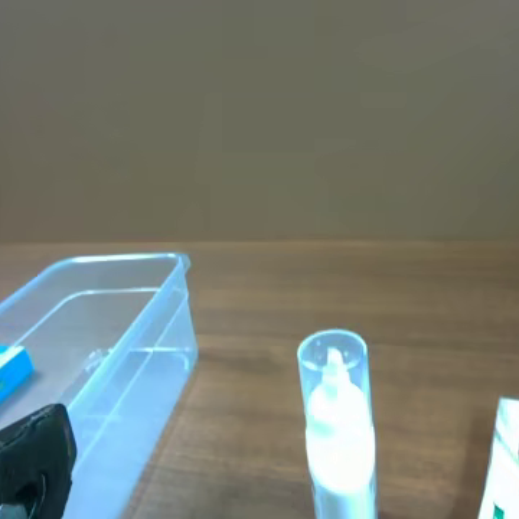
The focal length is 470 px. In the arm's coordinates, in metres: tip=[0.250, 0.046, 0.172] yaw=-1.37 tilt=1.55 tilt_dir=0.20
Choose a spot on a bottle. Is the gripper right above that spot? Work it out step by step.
Bottle: at (332, 351)
Where the gripper would land: below the image
Gap right in the image ≈ 0.004 m
Gap up in the image ≈ 0.088 m
Image right, in the arm's axes = (cos(yaw), sin(yaw)) = (cos(-1.37), sin(-1.37)) = (0.199, -0.980)
Image up, in the arm's axes = (-sin(yaw), cos(yaw)) = (0.980, 0.199)
Move = gap right · image right + gap up · image up = 0.004 · (0.199, -0.980) + 0.088 · (0.980, 0.199) = (0.087, 0.014) m
Goal = tip + move = (0.250, 0.046) + (0.087, 0.014) = (0.337, 0.060) m
Distance to move = √(0.087² + 0.014²) = 0.088 m
Lined up (within 0.02 m)? 0.088 ≥ 0.02, so no
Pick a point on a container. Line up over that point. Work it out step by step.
Container: at (98, 319)
Where the gripper would land: below the image
Gap right in the image ≈ -0.212 m
Gap up in the image ≈ 0.289 m
Image right, in the arm's axes = (cos(yaw), sin(yaw)) = (cos(-1.37), sin(-1.37)) = (0.199, -0.980)
Image up, in the arm's axes = (-sin(yaw), cos(yaw)) = (0.980, 0.199)
Move = gap right · image right + gap up · image up = -0.212 · (0.199, -0.980) + 0.289 · (0.980, 0.199) = (0.241, 0.265) m
Goal = tip + move = (0.250, 0.046) + (0.241, 0.265) = (0.491, 0.311) m
Distance to move = √(0.241² + 0.265²) = 0.358 m
Lined up already (within 0.02 m)? 0.358 ≥ 0.02, so no
